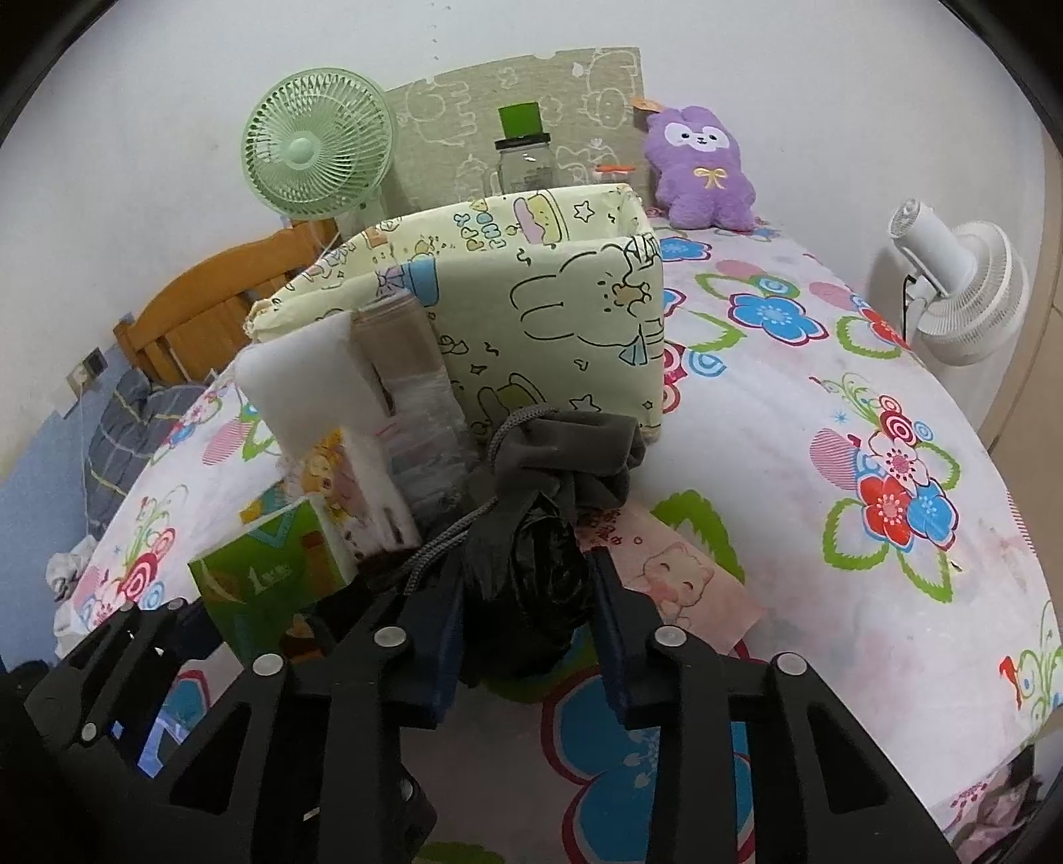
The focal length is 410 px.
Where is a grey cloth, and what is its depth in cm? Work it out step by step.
Location: (577, 457)
Opposite edges: (505, 435), (629, 481)
Size in the image = √((629 - 505)² + (481 - 435)²) = 132 px
Actual size ≈ 4.9 cm
Depth = focal length · actual size / size in the image = 410 · 4.9 / 132 = 15.2 cm
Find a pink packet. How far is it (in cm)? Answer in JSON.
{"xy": [695, 595], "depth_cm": 12.5}
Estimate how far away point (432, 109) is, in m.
0.46
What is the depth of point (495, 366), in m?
0.17
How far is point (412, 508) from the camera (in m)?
0.16
